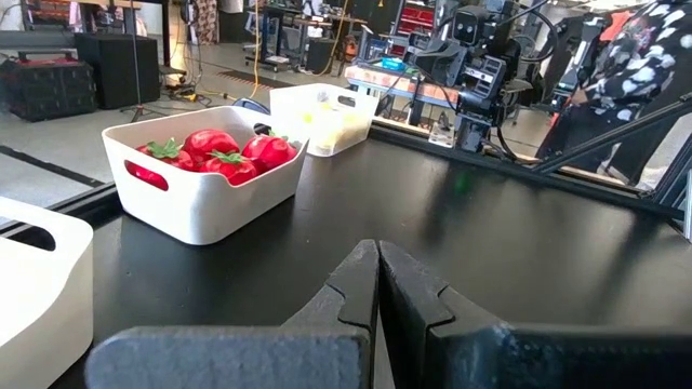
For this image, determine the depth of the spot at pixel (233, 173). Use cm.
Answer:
35.4 centimeters
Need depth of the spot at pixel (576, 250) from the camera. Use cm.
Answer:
45.7 centimeters
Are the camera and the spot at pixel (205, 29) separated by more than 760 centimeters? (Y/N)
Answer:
N
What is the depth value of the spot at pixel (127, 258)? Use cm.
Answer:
30.0 centimeters
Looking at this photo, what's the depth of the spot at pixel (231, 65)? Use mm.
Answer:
4533 millimeters
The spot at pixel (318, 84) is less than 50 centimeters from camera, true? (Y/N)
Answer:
N
